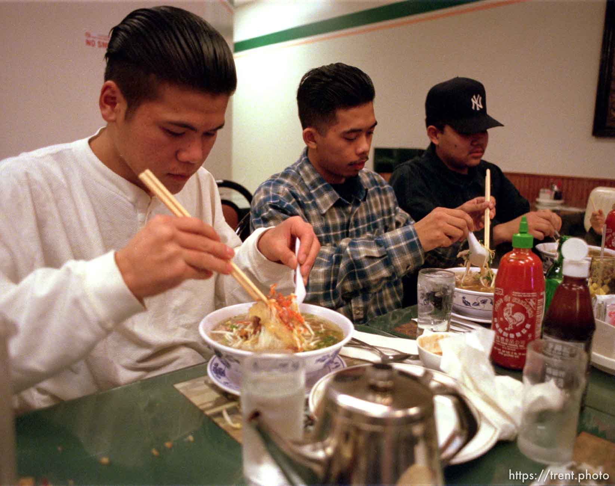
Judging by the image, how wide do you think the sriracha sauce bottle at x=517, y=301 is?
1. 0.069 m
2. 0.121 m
1.
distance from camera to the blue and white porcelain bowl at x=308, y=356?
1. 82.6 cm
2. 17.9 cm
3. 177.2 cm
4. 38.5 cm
1.
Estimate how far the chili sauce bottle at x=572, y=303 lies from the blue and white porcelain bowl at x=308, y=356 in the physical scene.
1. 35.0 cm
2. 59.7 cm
1.
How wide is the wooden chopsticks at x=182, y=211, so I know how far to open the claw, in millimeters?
17 mm
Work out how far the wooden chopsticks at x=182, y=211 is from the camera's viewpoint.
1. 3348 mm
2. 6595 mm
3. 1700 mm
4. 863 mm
4.
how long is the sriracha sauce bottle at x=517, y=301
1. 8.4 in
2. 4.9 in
1.
